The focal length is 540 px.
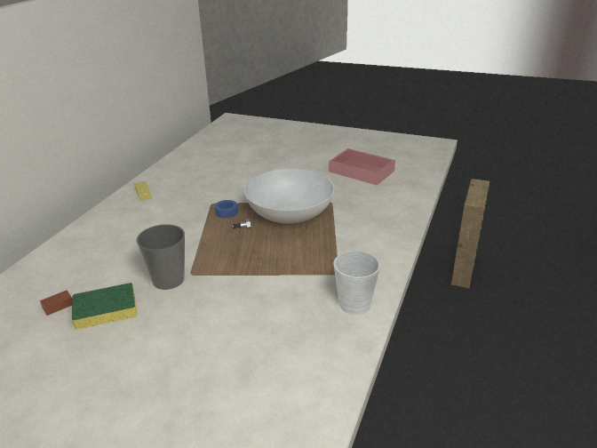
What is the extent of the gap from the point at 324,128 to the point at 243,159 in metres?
0.309

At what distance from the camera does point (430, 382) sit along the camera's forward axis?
190.5 centimetres

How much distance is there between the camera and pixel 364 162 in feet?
4.616

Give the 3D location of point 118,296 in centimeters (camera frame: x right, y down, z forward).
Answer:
(-31.1, 12.5, 92.1)

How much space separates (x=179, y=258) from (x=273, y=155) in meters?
0.592

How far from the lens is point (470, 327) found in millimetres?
2140

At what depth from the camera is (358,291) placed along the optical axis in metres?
0.878

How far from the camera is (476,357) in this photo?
6.574 ft

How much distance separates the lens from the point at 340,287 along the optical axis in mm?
892

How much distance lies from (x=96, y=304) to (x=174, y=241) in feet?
0.589

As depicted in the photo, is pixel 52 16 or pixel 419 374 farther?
pixel 419 374

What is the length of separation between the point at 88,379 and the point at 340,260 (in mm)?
439

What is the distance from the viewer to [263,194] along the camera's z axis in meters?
1.233

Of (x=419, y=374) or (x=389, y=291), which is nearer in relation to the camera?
(x=389, y=291)

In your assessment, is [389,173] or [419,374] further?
[419,374]

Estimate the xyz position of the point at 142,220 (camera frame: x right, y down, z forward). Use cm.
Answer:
(-34.8, -0.9, 119.1)

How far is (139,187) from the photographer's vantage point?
1295mm
